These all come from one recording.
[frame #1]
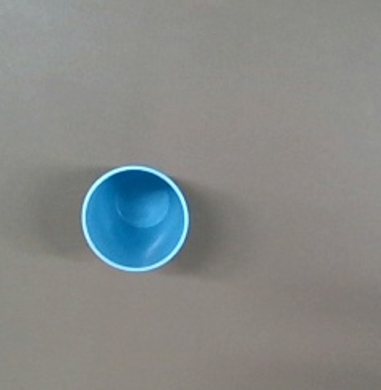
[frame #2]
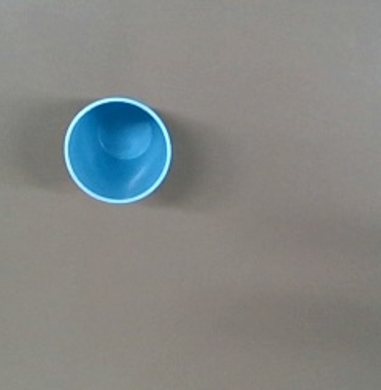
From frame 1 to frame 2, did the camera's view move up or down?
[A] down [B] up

[A] down

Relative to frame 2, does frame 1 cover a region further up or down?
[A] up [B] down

[A] up

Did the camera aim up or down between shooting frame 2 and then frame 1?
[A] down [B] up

[B] up

